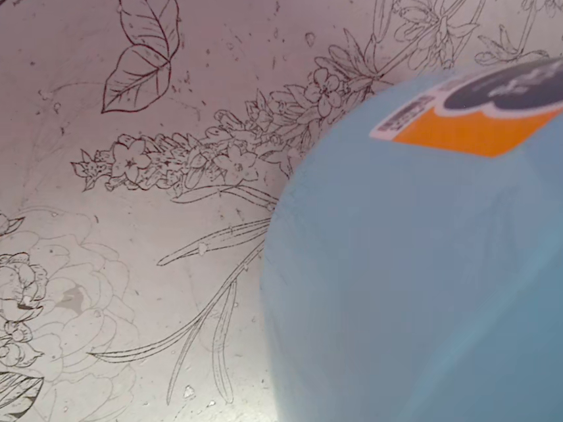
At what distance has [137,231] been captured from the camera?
239 millimetres

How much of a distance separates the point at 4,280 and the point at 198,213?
98mm

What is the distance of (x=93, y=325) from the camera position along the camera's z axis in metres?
0.237

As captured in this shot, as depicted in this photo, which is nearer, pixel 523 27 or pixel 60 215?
pixel 60 215

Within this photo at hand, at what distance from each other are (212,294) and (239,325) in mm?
22

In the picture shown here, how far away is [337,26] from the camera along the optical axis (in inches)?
9.83

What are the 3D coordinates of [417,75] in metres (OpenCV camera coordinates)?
(0.079, -0.072, 0.256)

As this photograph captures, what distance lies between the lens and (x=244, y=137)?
9.62 inches

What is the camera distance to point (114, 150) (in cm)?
23.7

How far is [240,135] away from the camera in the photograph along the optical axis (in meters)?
0.244

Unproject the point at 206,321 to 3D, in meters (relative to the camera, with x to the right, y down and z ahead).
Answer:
(-0.040, 0.057, 0.243)

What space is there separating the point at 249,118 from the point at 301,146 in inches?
1.21

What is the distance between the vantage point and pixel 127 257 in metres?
0.238

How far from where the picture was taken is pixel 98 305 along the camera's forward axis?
0.778 ft

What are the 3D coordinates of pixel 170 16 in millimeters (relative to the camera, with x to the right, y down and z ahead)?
(-54, -90, 240)

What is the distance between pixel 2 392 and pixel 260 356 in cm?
12.9

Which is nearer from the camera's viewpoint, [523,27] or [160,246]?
[160,246]

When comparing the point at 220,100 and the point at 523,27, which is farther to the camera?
the point at 523,27

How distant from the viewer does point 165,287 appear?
0.241 m

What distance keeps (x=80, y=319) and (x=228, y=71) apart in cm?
14.2

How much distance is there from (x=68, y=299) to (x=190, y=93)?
0.382 ft
